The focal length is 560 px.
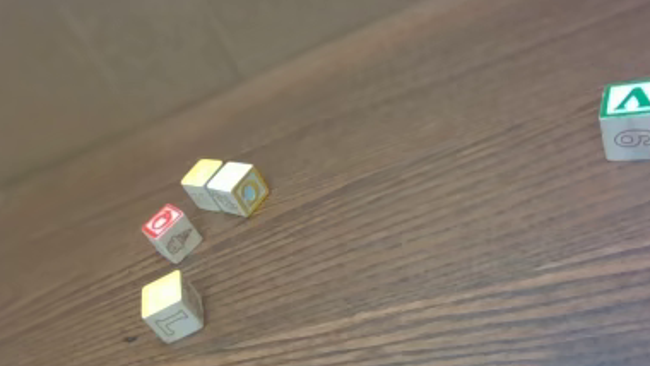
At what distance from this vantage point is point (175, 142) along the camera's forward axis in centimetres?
58.8

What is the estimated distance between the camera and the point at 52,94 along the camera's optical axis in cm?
64.5

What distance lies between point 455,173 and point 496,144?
0.107ft

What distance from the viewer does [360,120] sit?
466 mm

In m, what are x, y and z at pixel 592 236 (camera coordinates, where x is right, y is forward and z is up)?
(0.130, 0.297, -0.027)

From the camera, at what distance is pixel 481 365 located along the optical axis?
266mm

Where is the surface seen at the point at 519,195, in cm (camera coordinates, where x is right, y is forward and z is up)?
(10.8, 33.7, -0.8)

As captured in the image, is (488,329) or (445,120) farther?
(445,120)

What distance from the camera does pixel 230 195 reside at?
1.362 ft

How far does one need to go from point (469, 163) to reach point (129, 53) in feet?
1.378

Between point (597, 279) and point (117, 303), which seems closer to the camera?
point (597, 279)

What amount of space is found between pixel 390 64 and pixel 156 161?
0.256 meters

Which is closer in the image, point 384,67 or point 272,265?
point 272,265

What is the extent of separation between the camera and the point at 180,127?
61.2 centimetres

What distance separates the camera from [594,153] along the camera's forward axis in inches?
13.36

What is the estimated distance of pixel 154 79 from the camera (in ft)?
2.087

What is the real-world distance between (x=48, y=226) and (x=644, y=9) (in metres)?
0.559

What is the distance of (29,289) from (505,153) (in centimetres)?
41.9

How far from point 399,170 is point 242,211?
0.121 meters

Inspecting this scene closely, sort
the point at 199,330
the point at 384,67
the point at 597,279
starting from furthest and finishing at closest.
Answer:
the point at 384,67, the point at 199,330, the point at 597,279

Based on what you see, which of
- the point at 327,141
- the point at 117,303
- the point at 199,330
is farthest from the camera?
the point at 327,141

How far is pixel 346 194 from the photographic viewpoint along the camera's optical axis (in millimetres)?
401

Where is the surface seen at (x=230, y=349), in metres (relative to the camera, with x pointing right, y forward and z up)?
(-0.058, 0.330, -0.102)
